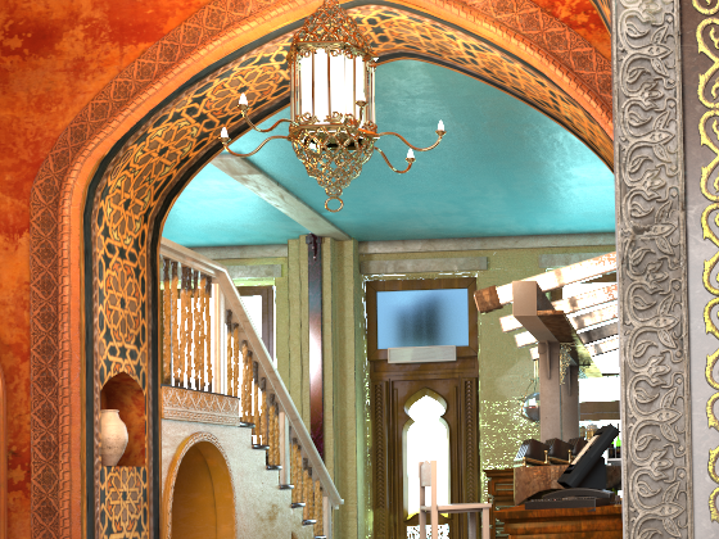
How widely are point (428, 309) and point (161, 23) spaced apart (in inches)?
314

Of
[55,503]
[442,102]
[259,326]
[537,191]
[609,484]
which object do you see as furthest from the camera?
[259,326]

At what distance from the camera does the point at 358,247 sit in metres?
15.7

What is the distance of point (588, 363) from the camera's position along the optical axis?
453 inches

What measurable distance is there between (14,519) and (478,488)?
26.5 ft

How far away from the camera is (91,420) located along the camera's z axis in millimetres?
7966

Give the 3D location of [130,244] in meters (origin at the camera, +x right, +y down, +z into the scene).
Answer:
(-1.55, -0.14, 8.72)

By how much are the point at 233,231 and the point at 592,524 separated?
11.8m

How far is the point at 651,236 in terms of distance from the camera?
150 inches

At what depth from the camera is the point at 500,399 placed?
48.9ft

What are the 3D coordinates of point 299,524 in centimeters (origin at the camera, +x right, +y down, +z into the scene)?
(-60, 261, 1170)

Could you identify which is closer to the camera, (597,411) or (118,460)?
(118,460)

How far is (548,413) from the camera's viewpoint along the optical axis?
9.51 metres

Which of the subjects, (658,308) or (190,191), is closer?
(658,308)

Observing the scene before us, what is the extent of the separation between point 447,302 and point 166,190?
7.04 metres

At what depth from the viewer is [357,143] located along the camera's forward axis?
6576 mm

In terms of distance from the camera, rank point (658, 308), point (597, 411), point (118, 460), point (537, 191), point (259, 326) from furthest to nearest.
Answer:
point (259, 326)
point (597, 411)
point (537, 191)
point (118, 460)
point (658, 308)

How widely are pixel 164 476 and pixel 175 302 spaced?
4.76 ft

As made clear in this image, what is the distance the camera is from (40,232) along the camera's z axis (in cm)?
809

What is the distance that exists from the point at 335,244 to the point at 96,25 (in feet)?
24.5

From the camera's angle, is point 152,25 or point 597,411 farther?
point 597,411

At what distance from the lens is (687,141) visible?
3934 millimetres

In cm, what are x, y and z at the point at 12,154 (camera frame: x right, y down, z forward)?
(-213, -68, 825)
